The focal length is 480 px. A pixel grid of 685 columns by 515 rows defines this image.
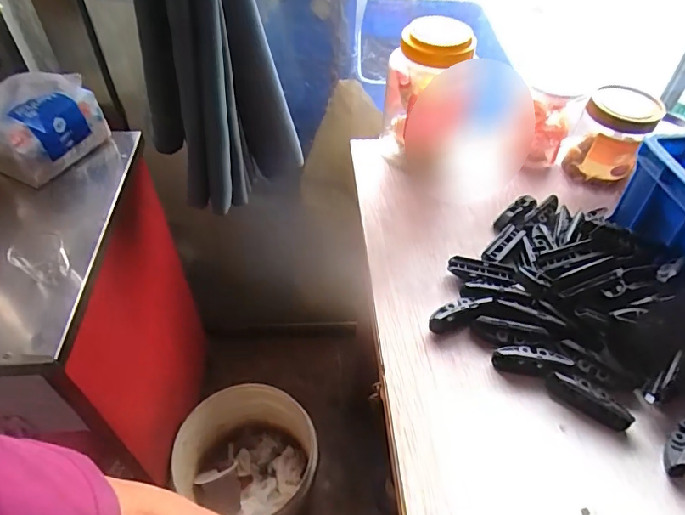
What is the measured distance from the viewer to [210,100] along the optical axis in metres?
0.65

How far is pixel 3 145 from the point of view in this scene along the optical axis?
68.4 cm

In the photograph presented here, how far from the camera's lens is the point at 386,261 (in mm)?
528

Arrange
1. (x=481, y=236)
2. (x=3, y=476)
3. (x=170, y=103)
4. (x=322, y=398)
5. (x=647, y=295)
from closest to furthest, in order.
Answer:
(x=3, y=476) → (x=647, y=295) → (x=481, y=236) → (x=170, y=103) → (x=322, y=398)

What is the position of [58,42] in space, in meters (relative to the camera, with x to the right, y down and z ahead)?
(-0.432, -0.328, 0.731)

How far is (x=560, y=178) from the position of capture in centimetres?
64.0

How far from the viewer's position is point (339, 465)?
1.11 m

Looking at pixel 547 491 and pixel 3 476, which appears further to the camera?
pixel 547 491

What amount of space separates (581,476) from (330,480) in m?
0.81

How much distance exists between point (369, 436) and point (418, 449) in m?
0.75

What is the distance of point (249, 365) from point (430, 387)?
951 mm

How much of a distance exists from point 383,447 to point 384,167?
0.70 metres

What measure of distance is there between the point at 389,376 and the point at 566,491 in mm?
165

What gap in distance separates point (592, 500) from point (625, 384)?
0.11 m

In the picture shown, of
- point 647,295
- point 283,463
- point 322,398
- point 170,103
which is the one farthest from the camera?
point 322,398

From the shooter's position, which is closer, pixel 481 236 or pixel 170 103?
pixel 481 236

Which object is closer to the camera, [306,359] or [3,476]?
[3,476]

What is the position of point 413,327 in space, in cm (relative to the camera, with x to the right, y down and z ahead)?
(7.0, 6.8, 46.6)

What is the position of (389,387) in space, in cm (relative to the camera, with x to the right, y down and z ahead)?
(4.3, 11.6, 42.9)

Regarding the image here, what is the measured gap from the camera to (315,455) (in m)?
0.90

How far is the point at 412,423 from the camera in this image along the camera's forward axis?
410 millimetres

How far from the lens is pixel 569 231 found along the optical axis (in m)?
0.52

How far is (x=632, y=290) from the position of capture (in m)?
0.45
